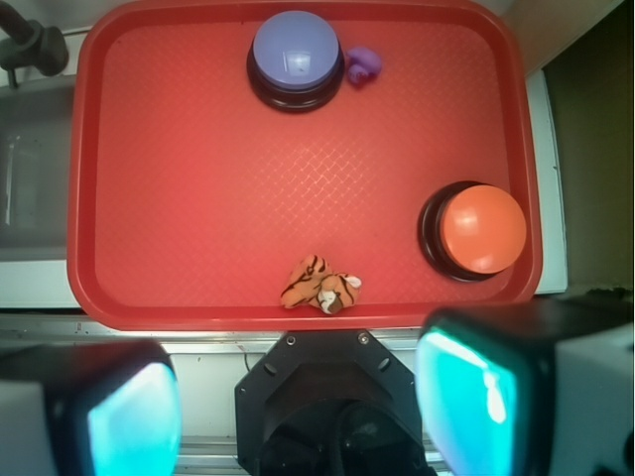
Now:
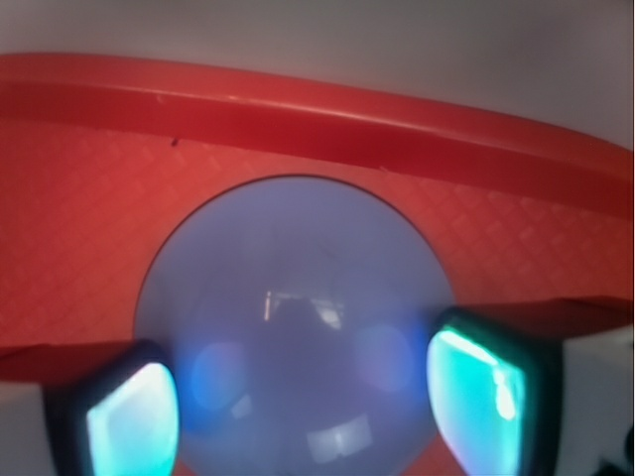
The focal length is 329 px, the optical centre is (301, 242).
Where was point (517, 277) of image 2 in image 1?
[373, 47]
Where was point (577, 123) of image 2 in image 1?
out of view
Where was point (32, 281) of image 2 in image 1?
[209, 72]
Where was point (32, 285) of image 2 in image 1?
[210, 73]
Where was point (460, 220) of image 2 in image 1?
[351, 32]
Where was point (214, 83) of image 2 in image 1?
out of view
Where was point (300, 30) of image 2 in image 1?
out of view
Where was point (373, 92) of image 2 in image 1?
out of view
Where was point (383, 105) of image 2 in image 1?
out of view
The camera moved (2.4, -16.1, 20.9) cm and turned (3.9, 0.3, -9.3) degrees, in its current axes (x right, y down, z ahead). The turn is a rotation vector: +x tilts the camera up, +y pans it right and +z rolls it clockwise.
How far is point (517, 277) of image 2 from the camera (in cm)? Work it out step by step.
Match in image 1: (373, 47)
Lens distortion: too large to triangulate
Depth by eye ≈ 10.3 cm
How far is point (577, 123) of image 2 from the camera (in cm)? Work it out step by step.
Match in image 1: out of view, so can't triangulate
Depth by eye ≈ 9.1 cm
